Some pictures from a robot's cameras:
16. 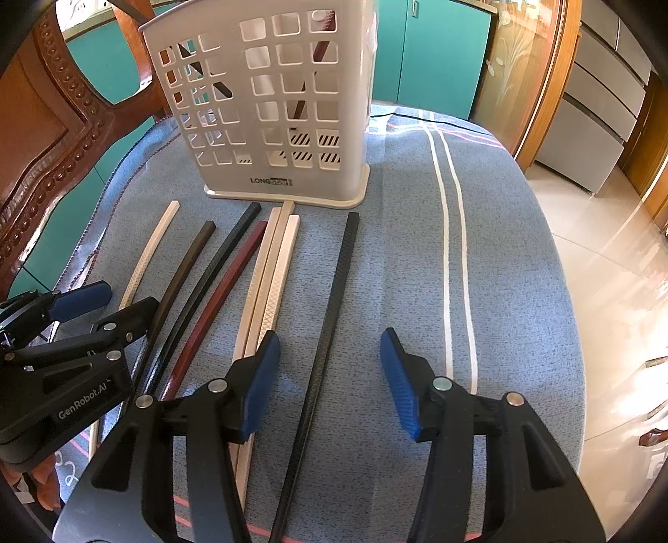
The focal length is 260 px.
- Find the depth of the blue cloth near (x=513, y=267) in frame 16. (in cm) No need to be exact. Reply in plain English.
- About 14 cm.
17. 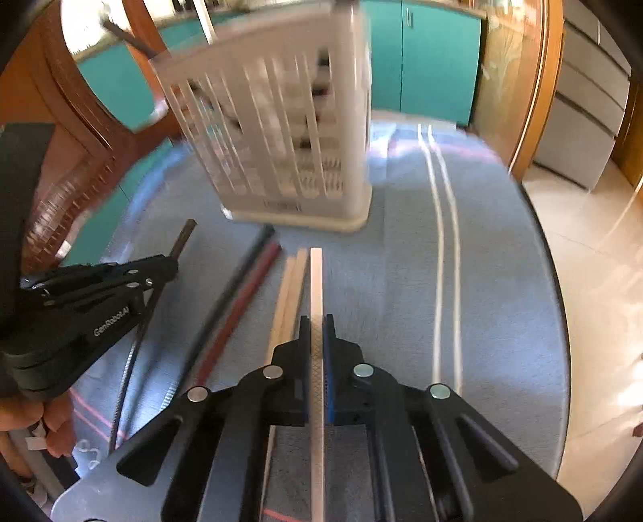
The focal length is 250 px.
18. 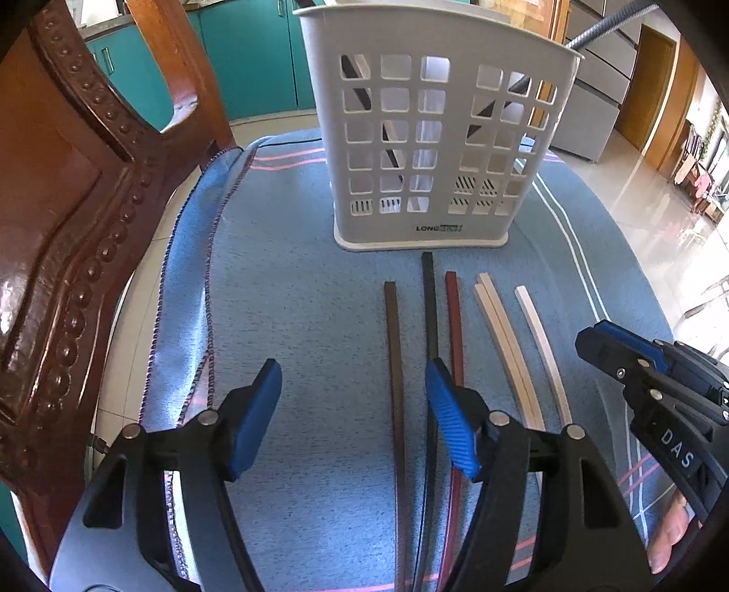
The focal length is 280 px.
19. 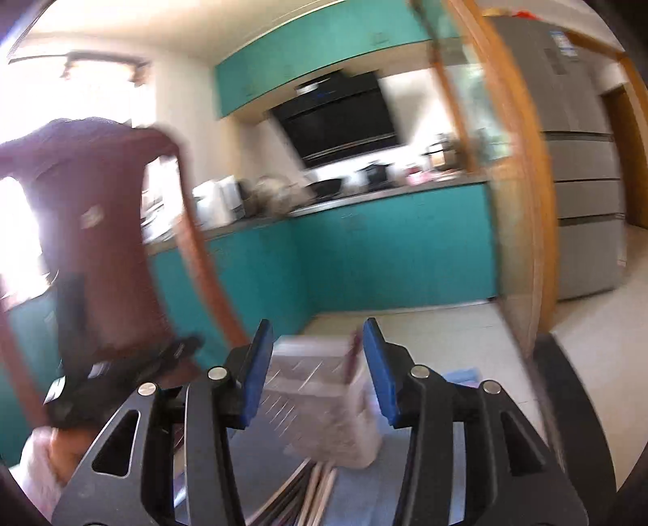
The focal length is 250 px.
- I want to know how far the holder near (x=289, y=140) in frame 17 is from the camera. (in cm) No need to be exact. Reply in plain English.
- Looks like 14 cm.
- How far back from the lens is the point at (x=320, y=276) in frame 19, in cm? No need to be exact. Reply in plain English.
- Its depth is about 180 cm.
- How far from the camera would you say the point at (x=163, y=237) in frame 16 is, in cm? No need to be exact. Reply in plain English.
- I'd estimate 18 cm.
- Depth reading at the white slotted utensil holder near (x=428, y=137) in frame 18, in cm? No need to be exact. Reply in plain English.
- Depth: 13 cm.
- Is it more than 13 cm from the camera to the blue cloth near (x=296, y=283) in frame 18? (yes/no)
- Yes
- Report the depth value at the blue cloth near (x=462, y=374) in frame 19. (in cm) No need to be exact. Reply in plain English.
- About 35 cm from the camera.
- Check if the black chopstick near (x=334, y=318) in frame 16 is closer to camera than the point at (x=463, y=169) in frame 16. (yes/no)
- Yes
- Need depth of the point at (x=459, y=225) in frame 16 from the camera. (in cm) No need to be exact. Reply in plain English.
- The depth is 16 cm.
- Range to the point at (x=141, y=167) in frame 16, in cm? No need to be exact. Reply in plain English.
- The point at (x=141, y=167) in frame 16 sits about 21 cm away.
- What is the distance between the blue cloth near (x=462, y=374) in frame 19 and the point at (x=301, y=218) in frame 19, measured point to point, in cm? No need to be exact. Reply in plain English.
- About 151 cm apart.
